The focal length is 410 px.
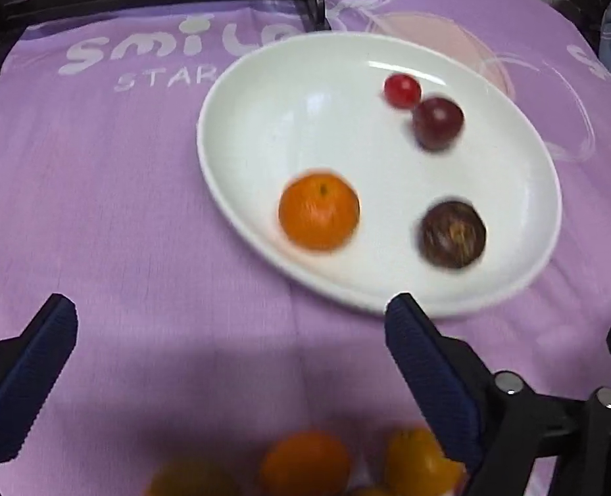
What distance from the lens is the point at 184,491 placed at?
13.7cm

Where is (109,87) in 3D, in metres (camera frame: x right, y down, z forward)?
(-0.157, -0.129, 0.282)

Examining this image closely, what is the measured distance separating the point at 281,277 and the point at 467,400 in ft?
0.507

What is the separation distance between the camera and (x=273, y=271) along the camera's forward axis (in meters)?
0.224

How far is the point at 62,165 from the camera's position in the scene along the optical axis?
0.239 m

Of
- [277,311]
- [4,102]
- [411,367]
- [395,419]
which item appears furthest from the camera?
[4,102]

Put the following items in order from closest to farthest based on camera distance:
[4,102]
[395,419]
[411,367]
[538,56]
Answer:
[411,367]
[395,419]
[4,102]
[538,56]

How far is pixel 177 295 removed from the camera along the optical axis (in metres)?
0.208

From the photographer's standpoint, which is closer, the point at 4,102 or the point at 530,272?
the point at 530,272

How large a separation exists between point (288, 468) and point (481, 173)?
23.7 centimetres

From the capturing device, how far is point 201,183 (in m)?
0.248

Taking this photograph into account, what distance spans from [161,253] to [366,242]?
0.119 metres

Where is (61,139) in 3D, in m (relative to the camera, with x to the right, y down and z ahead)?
(-0.178, -0.077, 0.250)

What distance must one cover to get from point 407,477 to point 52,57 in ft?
1.417

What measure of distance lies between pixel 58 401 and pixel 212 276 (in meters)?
0.109

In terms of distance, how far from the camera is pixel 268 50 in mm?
288

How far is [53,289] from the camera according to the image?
196 millimetres

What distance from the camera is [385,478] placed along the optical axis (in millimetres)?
161

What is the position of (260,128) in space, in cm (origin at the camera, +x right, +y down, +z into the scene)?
(-3.0, -8.3, 27.3)

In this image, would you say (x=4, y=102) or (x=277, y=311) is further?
(x=4, y=102)

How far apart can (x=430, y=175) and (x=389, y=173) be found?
0.032m

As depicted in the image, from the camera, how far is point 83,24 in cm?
33.4
